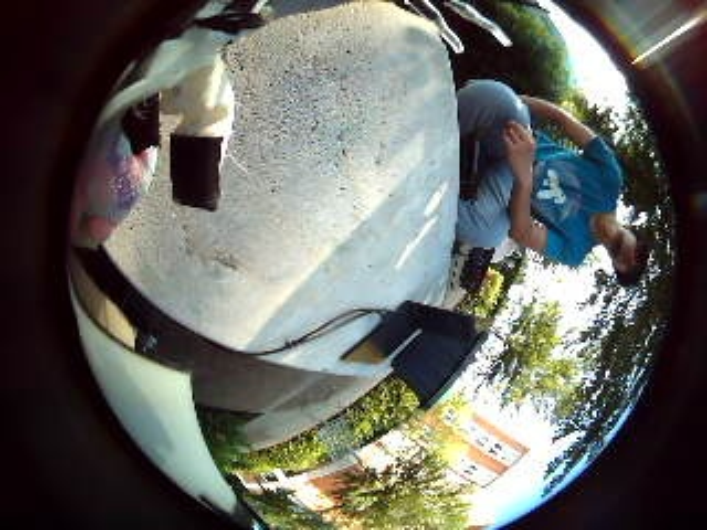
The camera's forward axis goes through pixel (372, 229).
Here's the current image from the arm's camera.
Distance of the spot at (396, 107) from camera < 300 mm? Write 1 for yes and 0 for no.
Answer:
1
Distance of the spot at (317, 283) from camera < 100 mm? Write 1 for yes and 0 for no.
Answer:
0
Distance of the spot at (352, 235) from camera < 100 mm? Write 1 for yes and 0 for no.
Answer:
0
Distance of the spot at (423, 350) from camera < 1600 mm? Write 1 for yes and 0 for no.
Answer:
1
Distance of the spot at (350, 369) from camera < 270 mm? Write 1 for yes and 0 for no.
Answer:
0
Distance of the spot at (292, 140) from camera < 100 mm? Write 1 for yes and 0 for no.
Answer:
0
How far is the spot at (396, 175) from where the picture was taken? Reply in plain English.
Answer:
It's roughly 234 mm from the lens.
